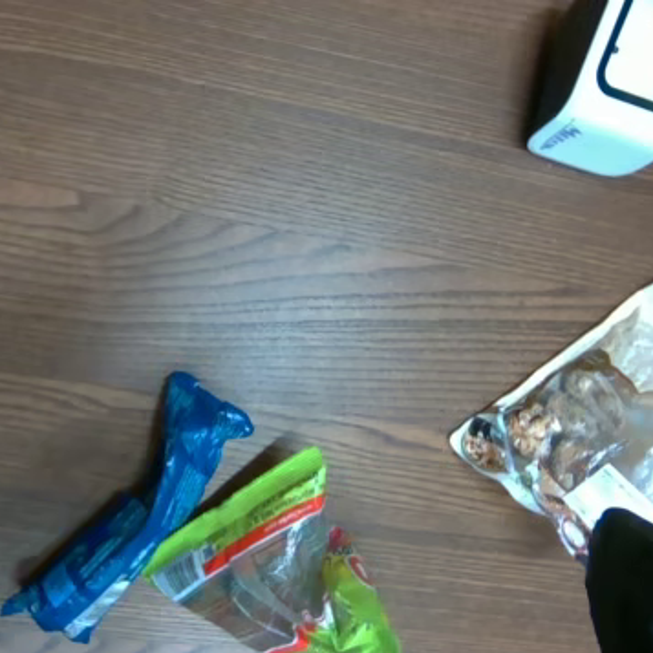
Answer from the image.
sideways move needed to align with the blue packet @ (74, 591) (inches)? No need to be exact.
4in to the left, roughly.
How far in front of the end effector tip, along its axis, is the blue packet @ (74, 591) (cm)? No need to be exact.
17cm forward.
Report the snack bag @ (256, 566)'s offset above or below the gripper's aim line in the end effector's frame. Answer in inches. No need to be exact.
The gripper should go 8in down.
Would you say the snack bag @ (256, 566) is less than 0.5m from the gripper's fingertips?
Yes
